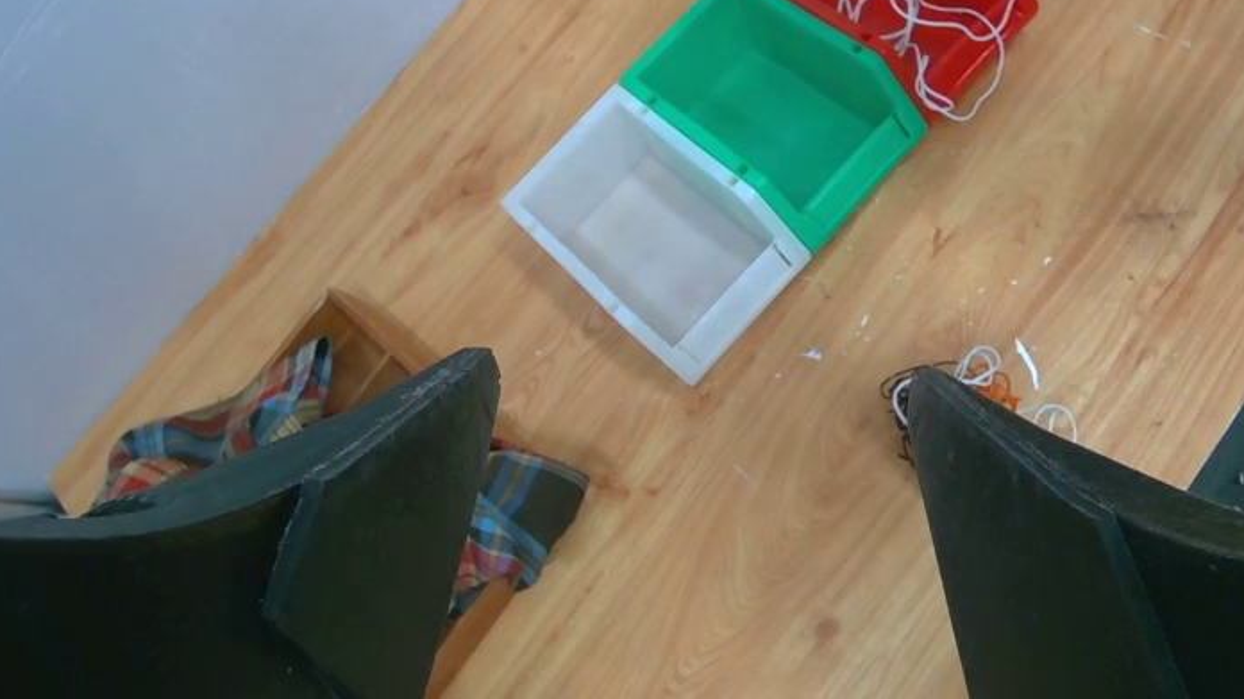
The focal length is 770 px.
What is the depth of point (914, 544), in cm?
47.3
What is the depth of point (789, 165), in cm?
58.1
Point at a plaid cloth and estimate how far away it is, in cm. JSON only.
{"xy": [170, 447], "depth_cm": 50.8}
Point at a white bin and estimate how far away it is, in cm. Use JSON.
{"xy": [665, 235], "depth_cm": 58.8}
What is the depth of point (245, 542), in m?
0.069
